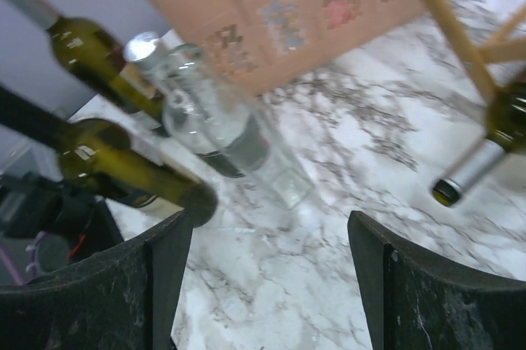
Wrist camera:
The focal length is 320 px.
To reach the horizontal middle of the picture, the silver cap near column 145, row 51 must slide right.
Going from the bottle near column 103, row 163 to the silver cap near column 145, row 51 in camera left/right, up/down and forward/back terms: 50 mm right, 93 mm up and 26 mm back.
